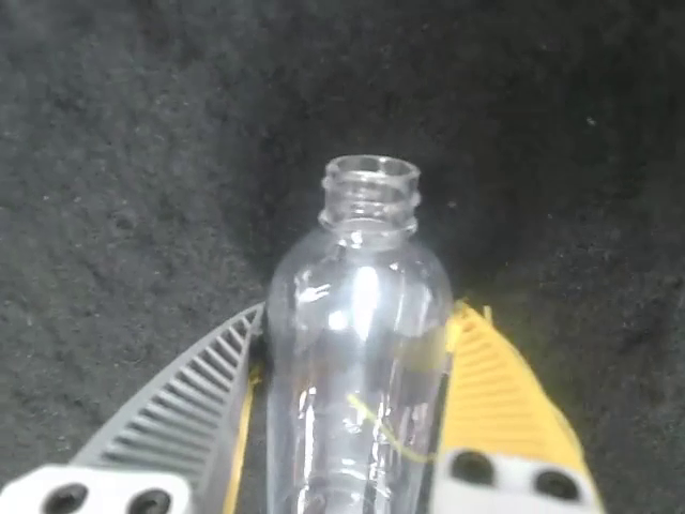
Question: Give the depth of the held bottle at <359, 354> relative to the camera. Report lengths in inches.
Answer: I'd estimate 4.0 in.

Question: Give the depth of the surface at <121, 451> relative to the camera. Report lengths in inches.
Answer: I'd estimate 3.2 in.

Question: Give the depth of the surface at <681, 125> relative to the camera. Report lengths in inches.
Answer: I'd estimate 4.4 in.

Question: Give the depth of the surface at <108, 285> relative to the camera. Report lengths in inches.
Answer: I'd estimate 5.1 in.

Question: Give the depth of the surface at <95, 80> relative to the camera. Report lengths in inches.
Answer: I'd estimate 4.3 in.

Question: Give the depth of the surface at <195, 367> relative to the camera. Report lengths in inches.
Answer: I'd estimate 4.0 in.

